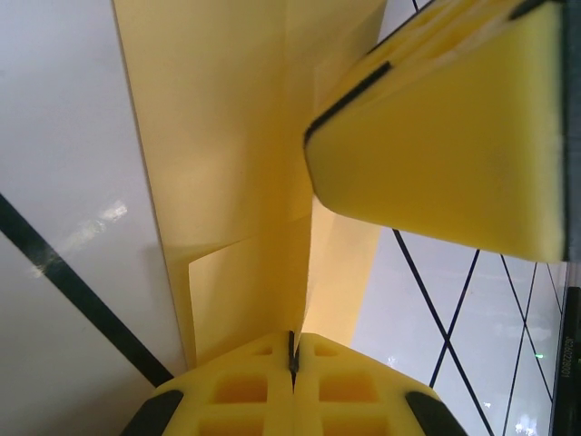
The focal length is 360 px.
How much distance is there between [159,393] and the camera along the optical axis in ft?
0.21

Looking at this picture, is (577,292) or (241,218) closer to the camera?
(241,218)

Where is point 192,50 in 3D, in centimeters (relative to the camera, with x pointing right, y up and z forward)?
(-2.4, 4.2, 8.9)

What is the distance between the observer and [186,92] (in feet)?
0.29

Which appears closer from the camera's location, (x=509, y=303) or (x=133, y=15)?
(x=133, y=15)

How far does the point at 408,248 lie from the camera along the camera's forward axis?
15.7cm

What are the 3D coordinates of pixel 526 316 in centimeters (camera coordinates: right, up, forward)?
(18.7, -7.6, 27.9)

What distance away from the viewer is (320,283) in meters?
0.12

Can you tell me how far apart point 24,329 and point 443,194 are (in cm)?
7.3

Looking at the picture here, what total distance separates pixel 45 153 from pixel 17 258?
20 mm

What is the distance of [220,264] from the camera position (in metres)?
0.09

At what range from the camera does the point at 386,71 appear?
2.66 inches

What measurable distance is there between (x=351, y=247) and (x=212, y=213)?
59mm

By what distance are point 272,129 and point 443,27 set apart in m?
0.05

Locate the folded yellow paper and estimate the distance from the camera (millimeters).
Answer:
[226,136], 94 millimeters

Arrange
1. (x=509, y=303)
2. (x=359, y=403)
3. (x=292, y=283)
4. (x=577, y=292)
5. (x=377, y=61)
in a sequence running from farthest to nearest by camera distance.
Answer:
(x=577, y=292), (x=509, y=303), (x=292, y=283), (x=377, y=61), (x=359, y=403)

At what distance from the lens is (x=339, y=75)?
0.13m

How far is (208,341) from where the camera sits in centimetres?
8.7
